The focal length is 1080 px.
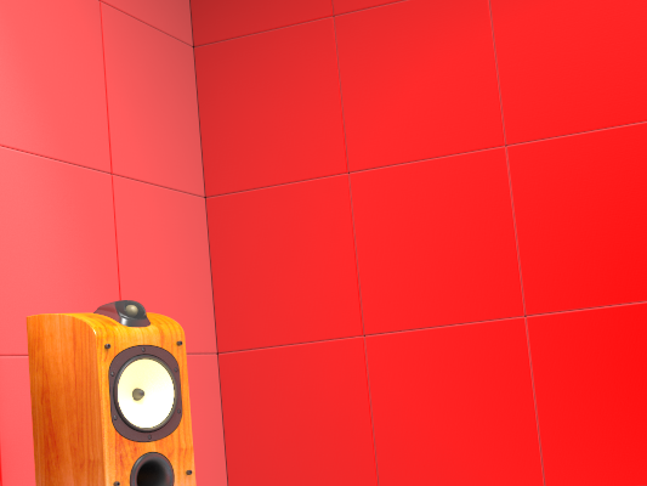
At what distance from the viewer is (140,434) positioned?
80.7 inches

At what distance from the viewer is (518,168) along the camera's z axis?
10.1 ft

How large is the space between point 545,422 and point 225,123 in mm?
1388

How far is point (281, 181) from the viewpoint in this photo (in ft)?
11.1

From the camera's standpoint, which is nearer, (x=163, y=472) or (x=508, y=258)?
(x=163, y=472)

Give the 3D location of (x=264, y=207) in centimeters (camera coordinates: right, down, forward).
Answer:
(-18, -11, 341)

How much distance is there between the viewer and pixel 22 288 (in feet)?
8.69

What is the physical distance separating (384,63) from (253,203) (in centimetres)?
60

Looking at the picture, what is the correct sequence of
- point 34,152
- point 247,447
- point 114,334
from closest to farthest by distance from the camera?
point 114,334, point 34,152, point 247,447

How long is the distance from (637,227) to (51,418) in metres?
1.65

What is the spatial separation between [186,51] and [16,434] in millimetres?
1457

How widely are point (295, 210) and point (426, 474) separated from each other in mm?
899

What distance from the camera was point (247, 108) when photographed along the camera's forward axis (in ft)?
11.4

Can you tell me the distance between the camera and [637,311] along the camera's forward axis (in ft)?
9.53

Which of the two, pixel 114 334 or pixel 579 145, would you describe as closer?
pixel 114 334

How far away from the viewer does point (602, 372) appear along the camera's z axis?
9.61ft

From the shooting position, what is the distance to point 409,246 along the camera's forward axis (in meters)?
3.20

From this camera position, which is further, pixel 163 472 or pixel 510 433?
pixel 510 433

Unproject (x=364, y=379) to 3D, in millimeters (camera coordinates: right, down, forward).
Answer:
(124, 408, 3220)

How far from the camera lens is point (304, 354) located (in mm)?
3310

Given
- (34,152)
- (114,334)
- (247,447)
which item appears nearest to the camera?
(114,334)

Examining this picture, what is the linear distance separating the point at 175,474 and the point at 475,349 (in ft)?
4.05

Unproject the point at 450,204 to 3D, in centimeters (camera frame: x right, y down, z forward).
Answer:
(38, -11, 316)
